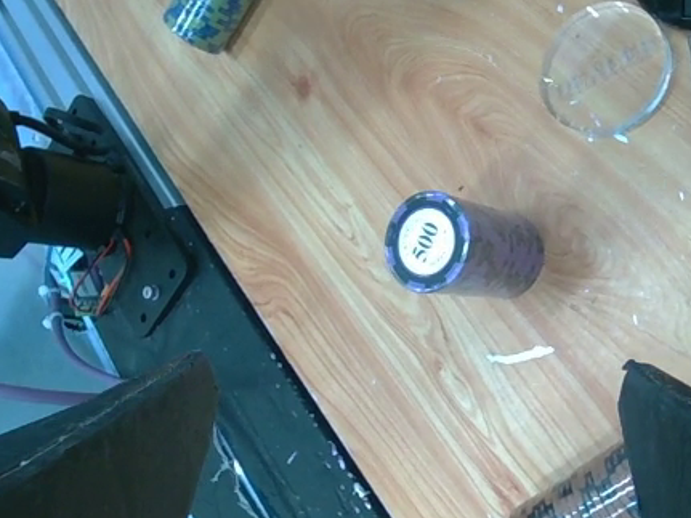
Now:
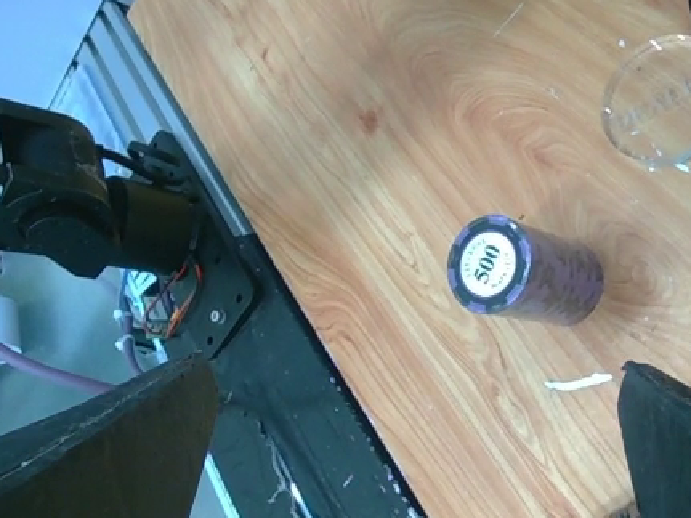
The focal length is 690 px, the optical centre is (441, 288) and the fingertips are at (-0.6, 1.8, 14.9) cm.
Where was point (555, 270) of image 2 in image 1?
[495, 247]
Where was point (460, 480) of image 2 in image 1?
[405, 454]
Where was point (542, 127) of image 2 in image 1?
[480, 95]
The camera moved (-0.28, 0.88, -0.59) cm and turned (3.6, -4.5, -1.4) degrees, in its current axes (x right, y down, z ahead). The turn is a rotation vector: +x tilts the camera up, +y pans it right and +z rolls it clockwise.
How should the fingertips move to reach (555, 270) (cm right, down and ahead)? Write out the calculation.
Match in image 1: (495, 247)
Lens distortion: small
With the camera's turn undone = (495, 247) rotated by (-3.6, 4.5, 1.4) degrees = (550, 292)
Parallax in y = 292 - 270 = 22 px
Pixels from centre = 292 - 288 = 4 px
Depth = (focal length * move down - pixels from centre * move ahead) / parallax = (690 * 0.88 - 4 * (-0.59)) / 22 = (607.2 - (-2.36)) / 22 = 609.56 / 22 = 27.7 cm
Right of the camera = (x - centre x) * depth / focal length = (555 - 441) * 27.7 / 690 = 4.6 cm
Down from the camera = (y - centre y) * depth / focal length = (270 - 288) * 27.7 / 690 = -0.7 cm
Offset = (right, down, depth) - fingertips = (4.6, -0.7, 27.7) - (-0.6, 1.8, 14.9) = (5.2, -2.5, 12.8) cm
If I closed now, would that point be between the fingertips? no
